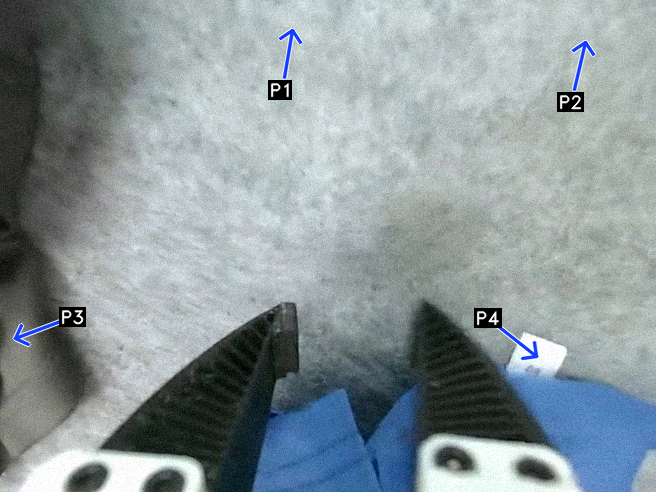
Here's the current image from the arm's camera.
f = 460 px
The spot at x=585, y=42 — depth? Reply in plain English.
The camera is separated from the spot at x=585, y=42 by 0.111 m.

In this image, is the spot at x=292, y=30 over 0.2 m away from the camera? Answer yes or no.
No.

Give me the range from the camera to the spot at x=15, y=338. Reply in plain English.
The spot at x=15, y=338 has a depth from the camera of 0.151 m.

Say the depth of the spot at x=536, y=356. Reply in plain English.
The image puts the spot at x=536, y=356 at a depth of 0.152 m.

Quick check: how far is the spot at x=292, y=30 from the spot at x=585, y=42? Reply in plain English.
Straight-line distance, the spot at x=292, y=30 to the spot at x=585, y=42: 0.070 m.

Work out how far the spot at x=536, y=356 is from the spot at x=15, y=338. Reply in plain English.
Going straight from the spot at x=536, y=356 to the spot at x=15, y=338 covers 0.169 m.

